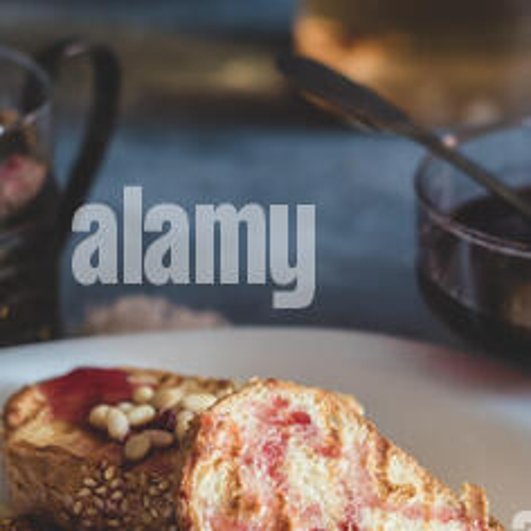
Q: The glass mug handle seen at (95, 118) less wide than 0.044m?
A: yes
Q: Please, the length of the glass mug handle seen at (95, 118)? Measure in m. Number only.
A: 0.070
